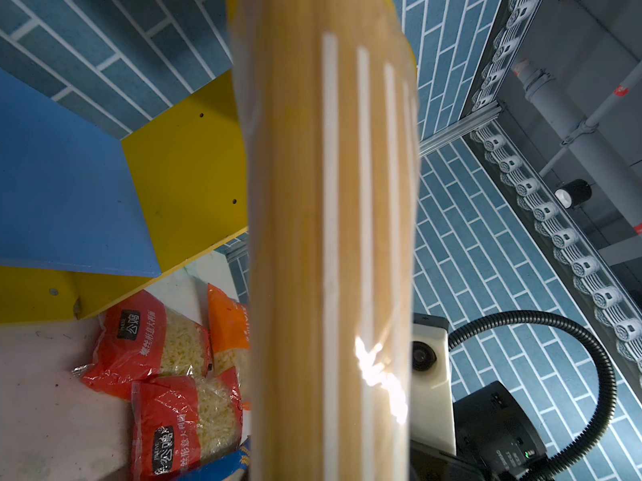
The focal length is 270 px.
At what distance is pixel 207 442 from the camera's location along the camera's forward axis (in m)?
0.41

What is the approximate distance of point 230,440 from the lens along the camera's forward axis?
0.44 metres

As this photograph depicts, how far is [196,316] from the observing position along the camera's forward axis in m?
0.61

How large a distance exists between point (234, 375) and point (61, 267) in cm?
36.8

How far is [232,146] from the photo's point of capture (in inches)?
14.56

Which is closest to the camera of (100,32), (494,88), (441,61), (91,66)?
(100,32)

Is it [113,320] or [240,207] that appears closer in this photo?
[240,207]

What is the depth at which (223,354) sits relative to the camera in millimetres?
570

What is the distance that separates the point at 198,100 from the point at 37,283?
0.987ft

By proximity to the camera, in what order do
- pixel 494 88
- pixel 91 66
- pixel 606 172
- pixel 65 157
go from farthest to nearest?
1. pixel 606 172
2. pixel 494 88
3. pixel 91 66
4. pixel 65 157

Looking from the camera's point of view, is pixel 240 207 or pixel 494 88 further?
pixel 494 88

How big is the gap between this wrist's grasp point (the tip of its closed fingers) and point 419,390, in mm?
79

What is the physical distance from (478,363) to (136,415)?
735mm

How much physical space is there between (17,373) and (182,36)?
0.43 m

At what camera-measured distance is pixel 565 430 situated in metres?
0.58

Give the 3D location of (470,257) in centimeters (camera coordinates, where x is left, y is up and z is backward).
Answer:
(-41.9, -5.0, -74.2)

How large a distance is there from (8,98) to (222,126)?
19.7 cm

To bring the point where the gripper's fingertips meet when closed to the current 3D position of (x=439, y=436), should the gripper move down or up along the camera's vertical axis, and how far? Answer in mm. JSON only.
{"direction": "down", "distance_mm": 43}

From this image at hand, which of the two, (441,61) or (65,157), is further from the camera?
(441,61)

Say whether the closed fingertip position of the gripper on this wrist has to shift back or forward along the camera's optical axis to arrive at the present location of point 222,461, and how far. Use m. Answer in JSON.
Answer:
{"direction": "back", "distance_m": 0.026}

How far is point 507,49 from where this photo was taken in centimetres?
66.1

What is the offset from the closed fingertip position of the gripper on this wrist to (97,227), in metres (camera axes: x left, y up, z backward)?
(0.246, 0.070, -0.214)

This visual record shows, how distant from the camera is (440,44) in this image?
572 mm

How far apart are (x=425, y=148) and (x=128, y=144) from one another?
2.505ft

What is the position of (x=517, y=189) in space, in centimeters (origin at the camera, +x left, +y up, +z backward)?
(-55.3, 12.9, -76.1)

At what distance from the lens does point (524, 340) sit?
65.5 cm

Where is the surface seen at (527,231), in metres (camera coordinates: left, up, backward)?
(-0.560, 0.019, -0.722)
